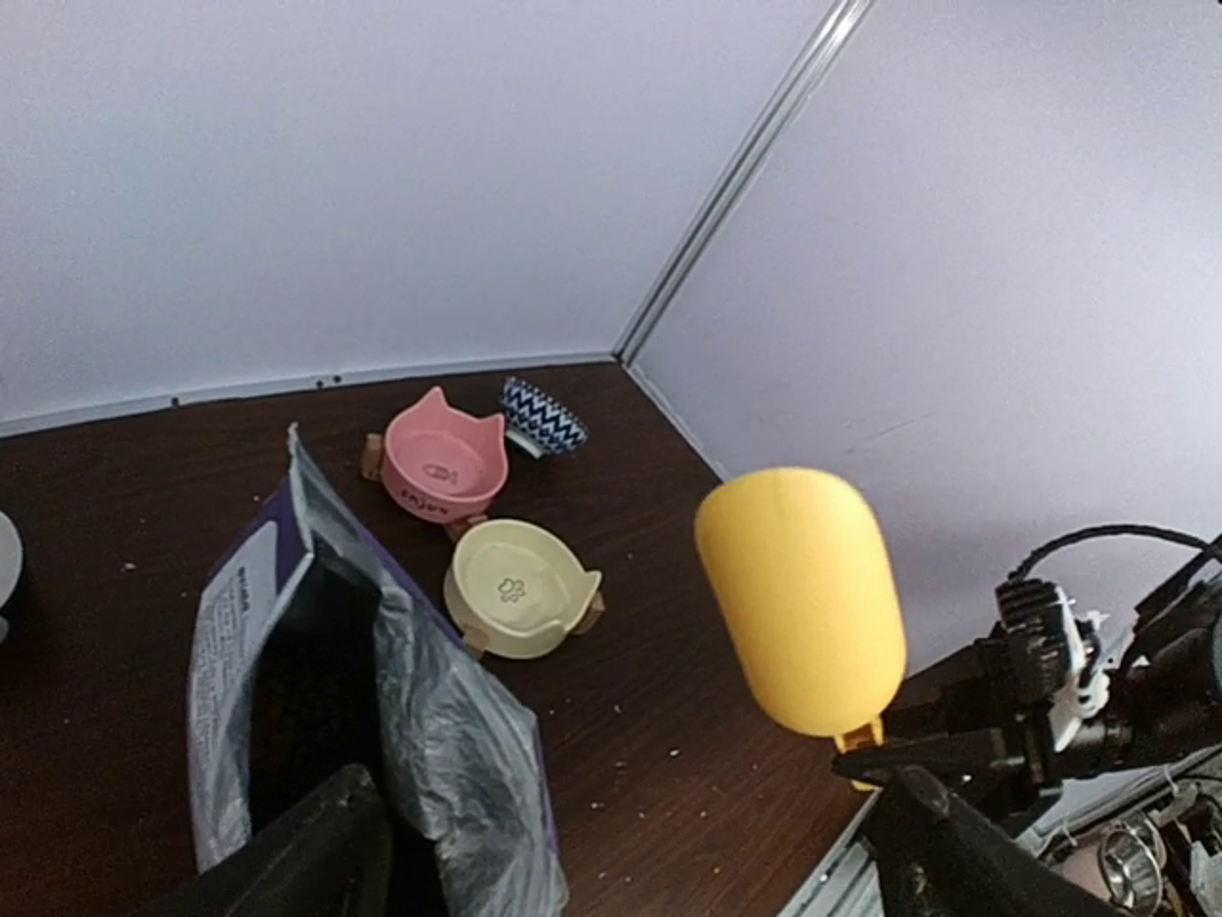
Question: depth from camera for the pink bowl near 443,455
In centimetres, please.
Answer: 64.5 centimetres

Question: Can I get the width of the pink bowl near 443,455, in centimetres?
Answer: 12.7 centimetres

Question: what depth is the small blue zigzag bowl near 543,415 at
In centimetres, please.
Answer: 68.1 centimetres

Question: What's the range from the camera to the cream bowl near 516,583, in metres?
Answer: 0.577 metres

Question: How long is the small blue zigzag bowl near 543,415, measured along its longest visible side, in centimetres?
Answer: 9.7 centimetres

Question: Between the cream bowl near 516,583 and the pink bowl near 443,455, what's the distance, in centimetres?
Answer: 16.3 centimetres

